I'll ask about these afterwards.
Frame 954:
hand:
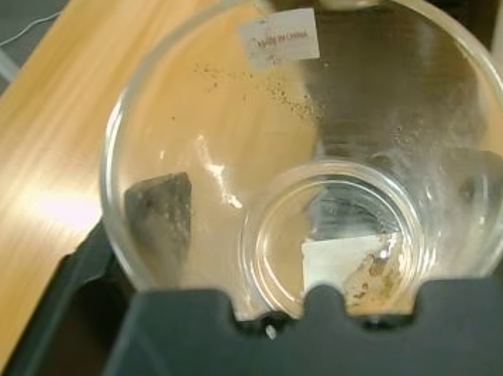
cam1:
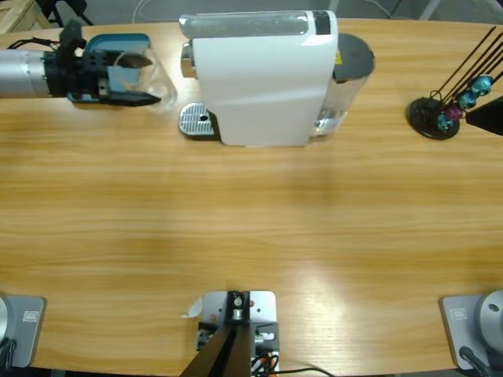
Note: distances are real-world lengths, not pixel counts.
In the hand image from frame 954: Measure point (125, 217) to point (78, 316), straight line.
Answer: 2.0 cm
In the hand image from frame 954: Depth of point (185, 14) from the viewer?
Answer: 40.5 cm
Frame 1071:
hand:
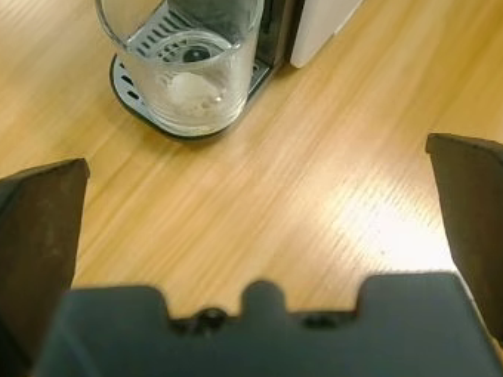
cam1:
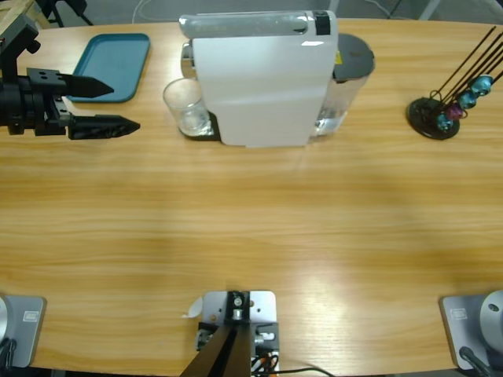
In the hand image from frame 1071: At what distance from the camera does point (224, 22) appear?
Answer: 26.1 cm
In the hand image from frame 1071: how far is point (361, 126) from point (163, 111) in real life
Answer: 13.5 cm
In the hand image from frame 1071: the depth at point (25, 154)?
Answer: 27.8 cm
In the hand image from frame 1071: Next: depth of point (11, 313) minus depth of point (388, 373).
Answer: 3.6 cm
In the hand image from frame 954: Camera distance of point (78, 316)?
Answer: 8.2 cm
